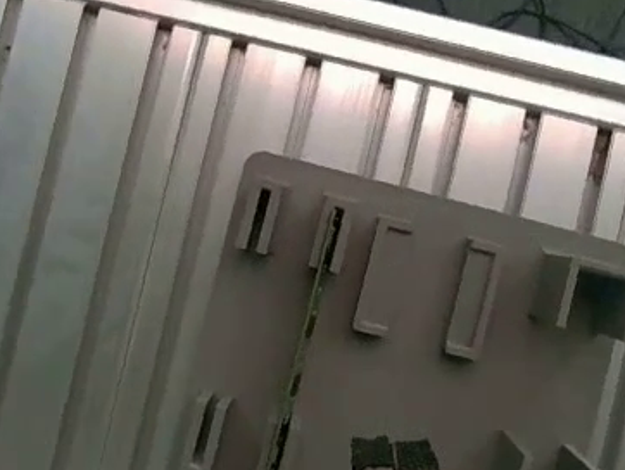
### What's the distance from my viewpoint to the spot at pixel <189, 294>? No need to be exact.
14 inches

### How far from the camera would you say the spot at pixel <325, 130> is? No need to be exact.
14 inches

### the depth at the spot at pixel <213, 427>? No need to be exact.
13 inches

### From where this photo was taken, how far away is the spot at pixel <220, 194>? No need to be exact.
14 inches

